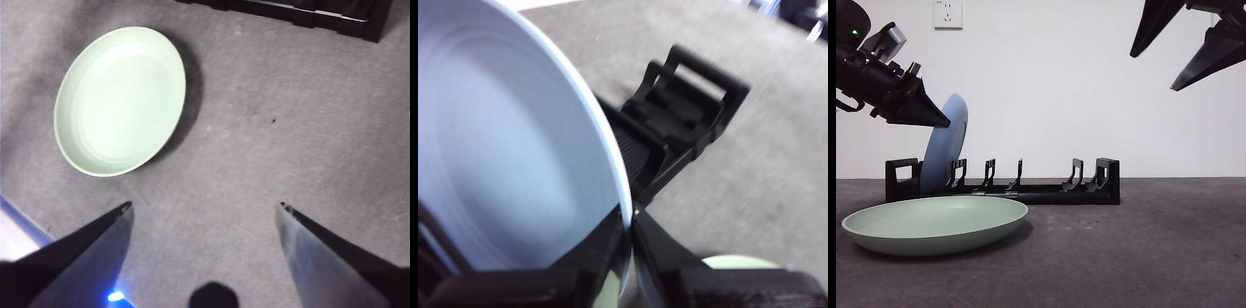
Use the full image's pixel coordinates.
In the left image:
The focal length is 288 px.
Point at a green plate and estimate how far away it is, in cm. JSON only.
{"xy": [118, 99], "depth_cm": 39.5}
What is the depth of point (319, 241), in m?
0.096
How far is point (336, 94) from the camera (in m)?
0.296
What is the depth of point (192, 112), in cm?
35.3
